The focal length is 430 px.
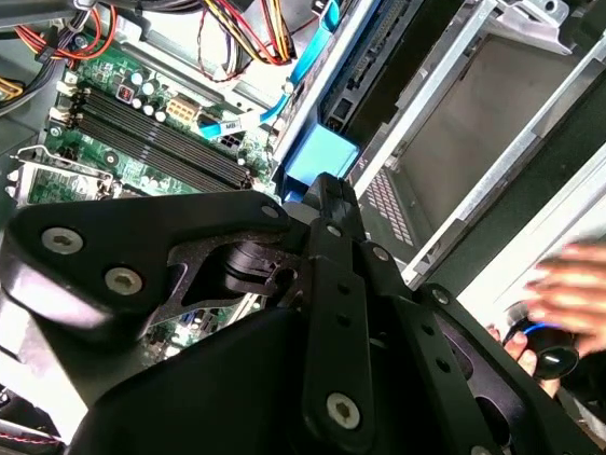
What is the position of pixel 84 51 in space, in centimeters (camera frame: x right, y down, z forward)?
(-14.2, -11.5, 27.6)

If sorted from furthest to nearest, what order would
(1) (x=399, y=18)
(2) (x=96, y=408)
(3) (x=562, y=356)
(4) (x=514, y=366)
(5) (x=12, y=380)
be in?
(3) (x=562, y=356) → (1) (x=399, y=18) → (4) (x=514, y=366) → (5) (x=12, y=380) → (2) (x=96, y=408)

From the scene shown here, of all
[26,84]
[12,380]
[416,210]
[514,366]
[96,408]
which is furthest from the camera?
[26,84]

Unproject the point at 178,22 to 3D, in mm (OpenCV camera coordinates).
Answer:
(-86, -142, 295)

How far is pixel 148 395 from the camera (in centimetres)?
6.0

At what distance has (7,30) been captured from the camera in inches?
11.65

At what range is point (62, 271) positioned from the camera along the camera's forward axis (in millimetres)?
67

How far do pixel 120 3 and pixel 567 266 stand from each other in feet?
1.33

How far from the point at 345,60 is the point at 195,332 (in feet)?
1.06

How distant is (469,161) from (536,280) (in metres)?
0.23

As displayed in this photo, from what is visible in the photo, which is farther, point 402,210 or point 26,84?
point 26,84

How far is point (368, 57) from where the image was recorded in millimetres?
168

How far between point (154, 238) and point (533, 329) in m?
0.42

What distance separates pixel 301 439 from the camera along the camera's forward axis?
0.199 feet

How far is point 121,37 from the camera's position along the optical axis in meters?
0.30

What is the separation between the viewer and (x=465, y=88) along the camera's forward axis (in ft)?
0.94

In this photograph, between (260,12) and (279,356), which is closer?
(279,356)

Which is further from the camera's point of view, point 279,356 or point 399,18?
point 399,18

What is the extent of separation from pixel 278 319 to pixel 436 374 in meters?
0.03

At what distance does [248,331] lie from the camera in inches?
3.17

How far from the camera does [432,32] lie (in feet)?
0.53

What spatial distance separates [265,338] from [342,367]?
0.02m

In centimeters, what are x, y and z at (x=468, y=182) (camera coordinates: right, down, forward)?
(8.9, -2.4, 22.9)
